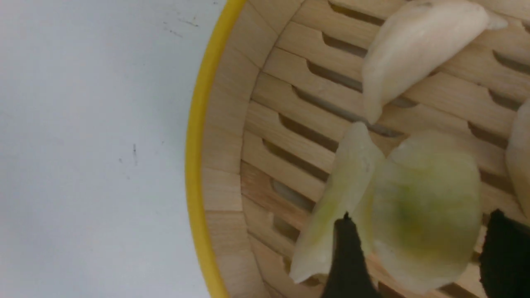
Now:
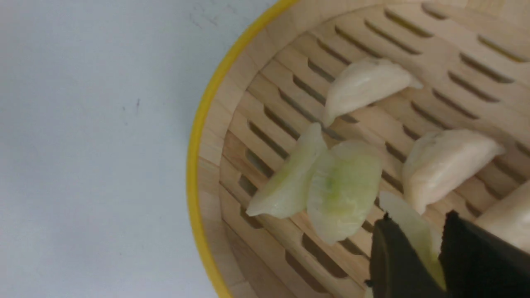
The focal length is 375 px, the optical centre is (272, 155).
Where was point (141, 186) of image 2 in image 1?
[160, 248]
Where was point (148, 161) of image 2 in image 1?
[161, 214]
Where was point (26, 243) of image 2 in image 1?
out of view
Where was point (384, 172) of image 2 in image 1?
[481, 171]
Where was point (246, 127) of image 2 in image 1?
[263, 150]
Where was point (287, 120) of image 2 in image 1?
[315, 125]
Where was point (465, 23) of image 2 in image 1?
out of view
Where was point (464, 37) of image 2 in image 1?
out of view
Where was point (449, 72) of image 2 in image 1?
out of view
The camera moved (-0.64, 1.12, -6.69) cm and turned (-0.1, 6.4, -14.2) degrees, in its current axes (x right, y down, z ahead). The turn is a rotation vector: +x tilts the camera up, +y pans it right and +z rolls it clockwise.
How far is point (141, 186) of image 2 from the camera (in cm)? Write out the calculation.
Match in image 1: (160, 248)
Lens distortion: small
With the camera's turn undone = (160, 248) rotated by (0.1, -6.4, 14.2) degrees = (92, 214)
Disparity in x = 92 - 141 = -49 px
Pixels from centre = 92 - 272 = -180 px
Depth = (focal length * move right - pixels from centre * move ahead) / disparity = (375 * (-0.64) - (-180) * (-6.69)) / (-49) = (-240 - 1204.2) / (-49) = -1444.2 / (-49) = 29.5 cm
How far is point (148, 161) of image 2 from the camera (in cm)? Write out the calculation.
Match in image 1: (161, 214)
Lens distortion: small
With the camera's turn undone = (161, 214) rotated by (0.1, -6.4, 14.2) degrees = (102, 180)
Disparity in x = 102 - 148 = -46 px
Pixels from centre = 102 - 272 = -170 px
Depth = (focal length * move right - pixels from centre * move ahead) / disparity = (375 * (-0.64) - (-170) * (-6.69)) / (-46) = (-240 - 1137.3) / (-46) = -1377.3 / (-46) = 29.9 cm
